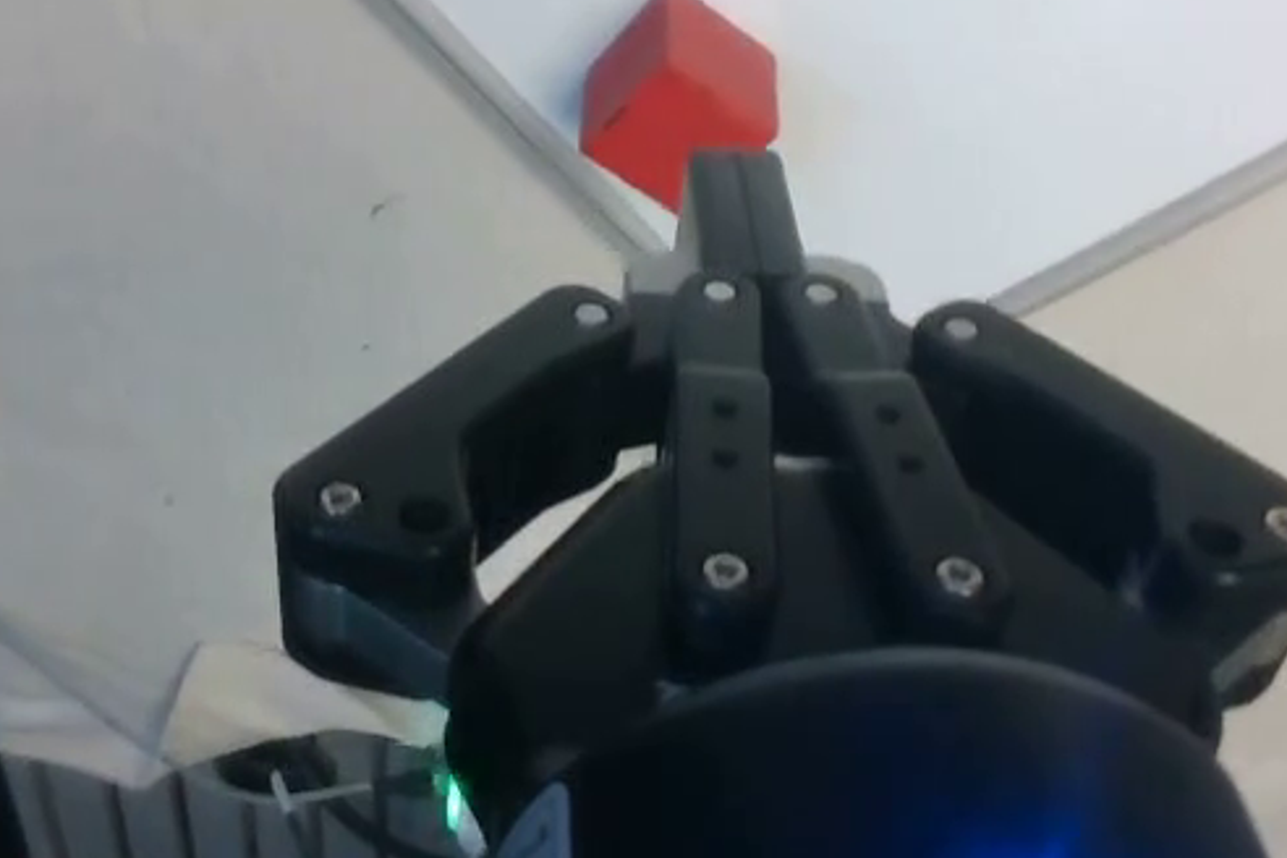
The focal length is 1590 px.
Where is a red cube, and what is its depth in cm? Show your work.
Position in the image: (684, 85)
Edges: (626, 180), (737, 28)
Size in pixels = √((737 - 626)² + (180 - 28)²) = 188 px
Actual size ≈ 6.7 cm
Depth = focal length × actual size / size in pixels = 1590 × 6.7 / 188 = 56.7 cm
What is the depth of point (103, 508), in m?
0.777
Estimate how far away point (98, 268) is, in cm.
67.2
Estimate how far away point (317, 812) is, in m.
0.962
